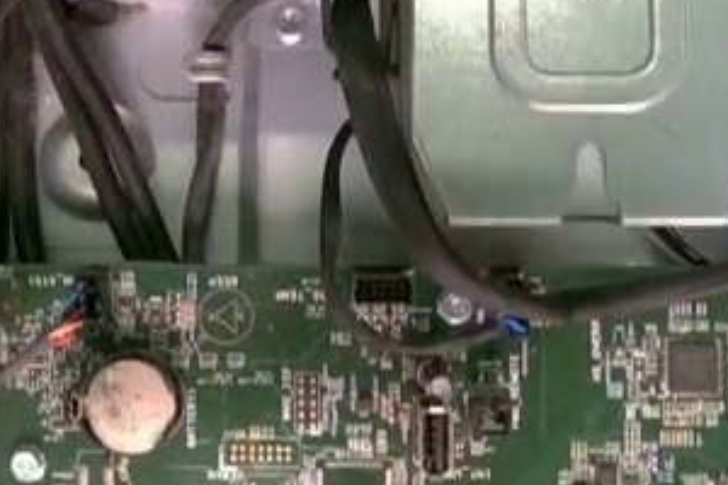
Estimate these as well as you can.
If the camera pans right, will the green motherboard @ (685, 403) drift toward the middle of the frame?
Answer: Yes.
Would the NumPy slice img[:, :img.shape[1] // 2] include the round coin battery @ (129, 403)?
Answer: Yes.
